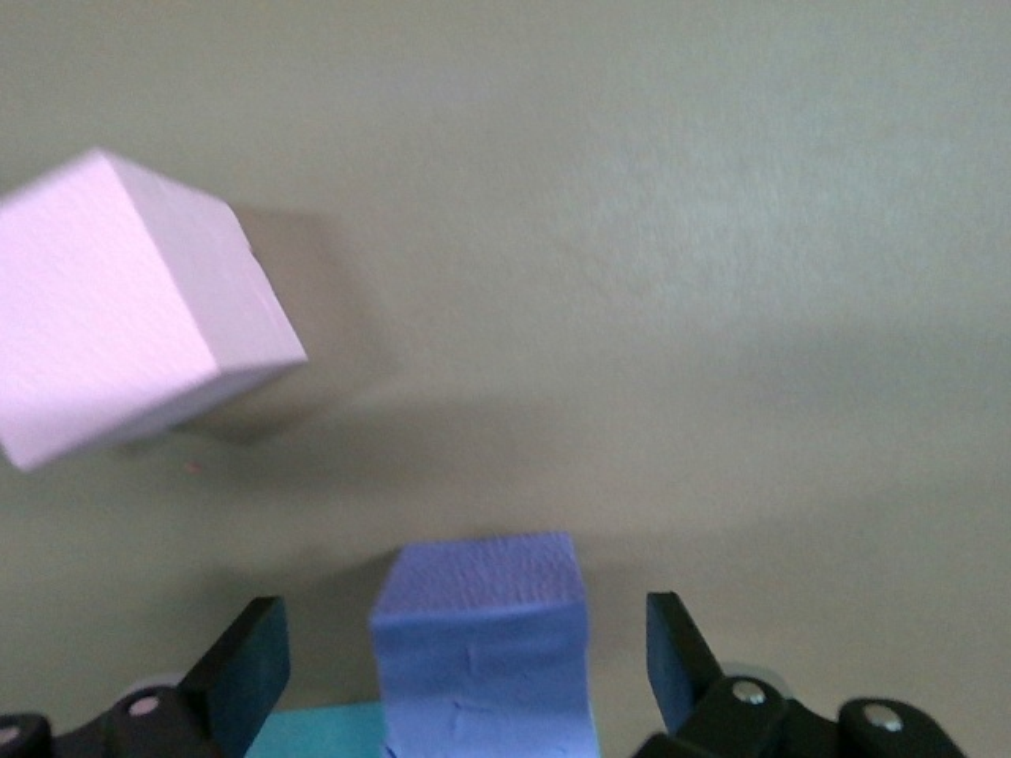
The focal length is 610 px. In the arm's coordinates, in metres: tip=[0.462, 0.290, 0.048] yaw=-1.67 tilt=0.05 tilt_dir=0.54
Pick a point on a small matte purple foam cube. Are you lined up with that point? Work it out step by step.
Small matte purple foam cube: at (479, 622)
Spot straight below the gripper: (468, 602)
Offset right in the image ≈ 0.003 m
Offset up in the image ≈ -0.004 m
Image right, in the arm's axes = (cos(yaw), sin(yaw)) = (cos(-1.67), sin(-1.67)) = (-0.099, -0.995)
Image up, in the arm's axes = (-sin(yaw), cos(yaw)) = (0.995, -0.099)
Move = offset right × image right + offset up × image up = 0.003 × (-0.099, -0.995) + (-0.004) × (0.995, -0.099) = (-0.004, -0.003) m
New position = tip + move = (0.462, 0.290) + (-0.004, -0.003) = (0.458, 0.287) m
Distance to move = √((-0.004)² + (-0.003)²) = 0.005 m
Lined up (within 0.02 m)? 0.005 < 0.02, so yes
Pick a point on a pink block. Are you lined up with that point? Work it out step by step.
Pink block: at (142, 316)
Spot straight below the gripper: (468, 602)
Offset right in the image ≈ -0.079 m
Offset up in the image ≈ 0.078 m
Image right, in the arm's axes = (cos(yaw), sin(yaw)) = (cos(-1.67), sin(-1.67)) = (-0.099, -0.995)
Image up, in the arm's axes = (-sin(yaw), cos(yaw)) = (0.995, -0.099)
Move = offset right × image right + offset up × image up = -0.079 × (-0.099, -0.995) + 0.078 × (0.995, -0.099) = (0.085, 0.071) m
New position = tip + move = (0.462, 0.290) + (0.085, 0.071) = (0.547, 0.361) m
Distance to move = √(0.085² + 0.071²) = 0.111 m
Lined up (within 0.02 m)? 0.111 ≥ 0.02, so no
